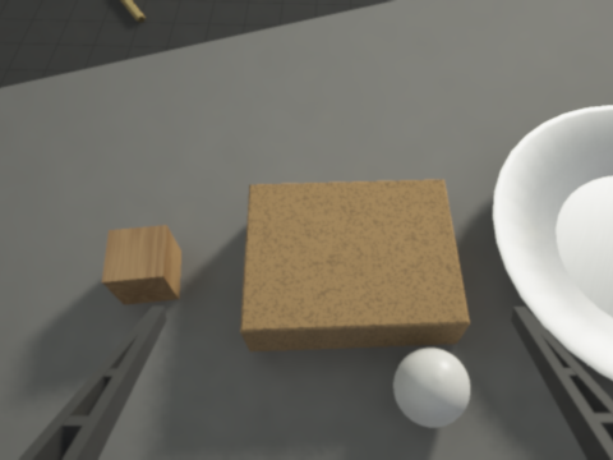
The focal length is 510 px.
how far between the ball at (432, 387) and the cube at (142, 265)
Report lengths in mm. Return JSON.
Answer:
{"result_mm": 120}
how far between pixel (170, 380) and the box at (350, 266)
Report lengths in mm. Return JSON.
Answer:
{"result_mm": 84}
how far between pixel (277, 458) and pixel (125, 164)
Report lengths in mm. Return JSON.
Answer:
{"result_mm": 159}
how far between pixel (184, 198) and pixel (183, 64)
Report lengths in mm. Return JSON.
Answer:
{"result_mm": 93}
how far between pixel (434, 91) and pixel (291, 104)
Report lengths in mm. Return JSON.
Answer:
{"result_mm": 80}
